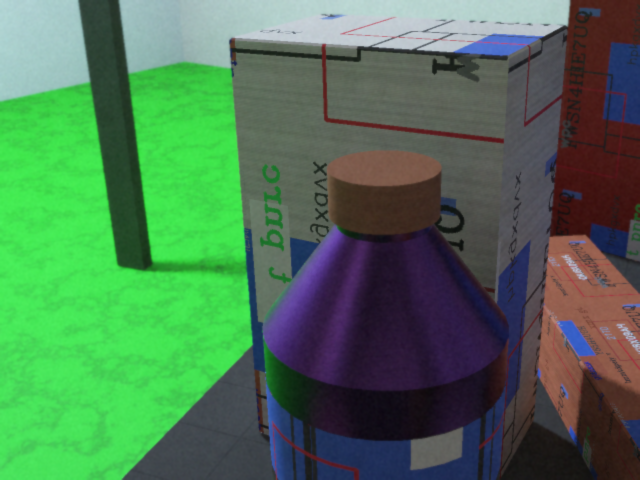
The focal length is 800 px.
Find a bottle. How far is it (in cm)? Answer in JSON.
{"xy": [385, 340], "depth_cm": 19.9}
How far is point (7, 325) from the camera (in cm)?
174.9
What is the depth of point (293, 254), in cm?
30.8
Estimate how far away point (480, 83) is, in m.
0.24
